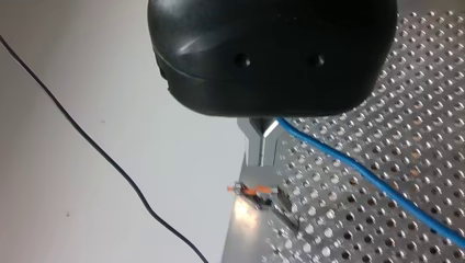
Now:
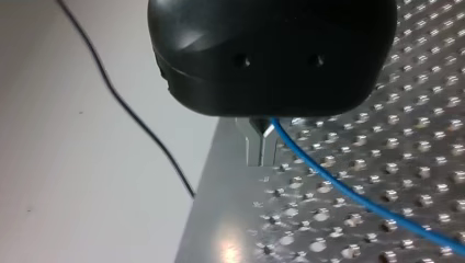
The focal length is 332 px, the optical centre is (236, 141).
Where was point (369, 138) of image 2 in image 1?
[333, 251]
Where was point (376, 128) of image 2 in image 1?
[339, 243]
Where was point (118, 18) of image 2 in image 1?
[143, 114]
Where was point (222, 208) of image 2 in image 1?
out of view
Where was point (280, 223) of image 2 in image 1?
out of view
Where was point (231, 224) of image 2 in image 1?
out of view
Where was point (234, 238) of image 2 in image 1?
out of view
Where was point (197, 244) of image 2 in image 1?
out of view
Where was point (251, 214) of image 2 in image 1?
out of view
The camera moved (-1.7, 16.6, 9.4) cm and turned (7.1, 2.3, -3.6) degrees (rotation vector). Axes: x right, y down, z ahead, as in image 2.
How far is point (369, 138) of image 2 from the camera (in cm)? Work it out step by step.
In image 1: (333, 251)
Lens distortion: small
Without the rotation = (333, 251) rotated by (-7.1, -2.3, 3.6) degrees = (315, 303)
Parallax in y = 303 - 138 = 165 px
Pixels from centre = 303 - 141 = 162 px
Depth = (focal length * move down - pixels from centre * move ahead) / parallax = (332 * 16.6 - 162 * 9.4) / 165 = (5511.2 - 1522.8) / 165 = 3988.4 / 165 = 24.2 cm
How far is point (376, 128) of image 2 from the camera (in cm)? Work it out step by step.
In image 1: (339, 243)
Lens distortion: small
Without the rotation = (339, 243) rotated by (-7.1, -2.3, 3.6) degrees = (321, 295)
Parallax in y = 295 - 128 = 167 px
Pixels from centre = 295 - 141 = 154 px
Depth = (focal length * move down - pixels from centre * move ahead) / parallax = (332 * 16.6 - 154 * 9.4) / 167 = (5511.2 - 1447.6) / 167 = 4063.6 / 167 = 24.3 cm
